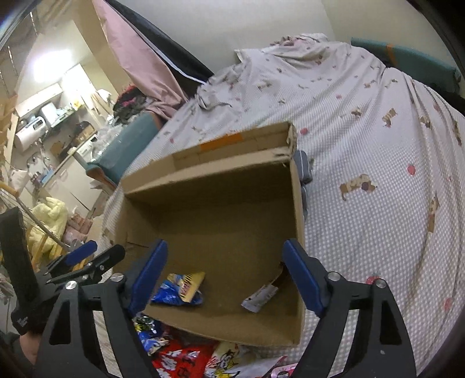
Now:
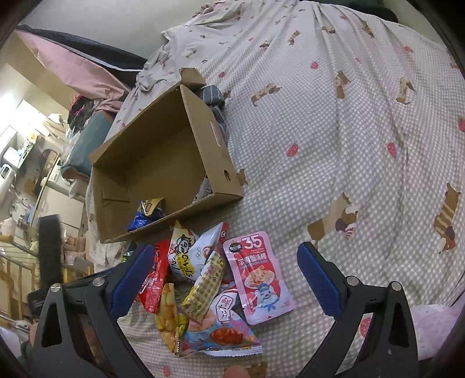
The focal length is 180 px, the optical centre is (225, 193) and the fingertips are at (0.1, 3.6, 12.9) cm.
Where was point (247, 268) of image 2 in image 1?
out of view
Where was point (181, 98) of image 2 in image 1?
[289, 180]
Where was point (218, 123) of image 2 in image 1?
[303, 211]
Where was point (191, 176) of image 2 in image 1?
[252, 269]
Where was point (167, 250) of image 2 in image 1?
[207, 361]
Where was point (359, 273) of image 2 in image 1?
out of view
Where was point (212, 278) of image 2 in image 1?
out of view
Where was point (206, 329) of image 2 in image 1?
out of view
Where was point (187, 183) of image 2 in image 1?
[243, 274]
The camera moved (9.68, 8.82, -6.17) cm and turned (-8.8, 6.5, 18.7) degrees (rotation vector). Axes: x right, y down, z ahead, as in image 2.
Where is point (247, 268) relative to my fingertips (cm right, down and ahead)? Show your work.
Same point in image 1: out of view, so can't triangulate
Depth by eye ~ 19.5 cm
Right of the camera ~ 2.6 cm
Down from the camera ~ 8.7 cm
From the fingertips = (right, down, depth) - fingertips = (2.6, 8.7, 19.5) - (0.1, 3.6, 12.9) = (2.5, 5.1, 6.6) cm
Is that point where the fingertips would close? no
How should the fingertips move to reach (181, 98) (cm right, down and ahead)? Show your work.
Same point in image 1: (289, 180)
Lens distortion: too large to triangulate
Depth by eye ~ 25.4 cm
Right of the camera ~ -7.0 cm
Down from the camera ~ -15.4 cm
From the fingertips = (right, down, depth) - fingertips = (-7.0, -15.4, 25.4) - (0.1, 3.6, 12.9) = (-7.1, -19.0, 12.5) cm
Is that point where the fingertips would close? no
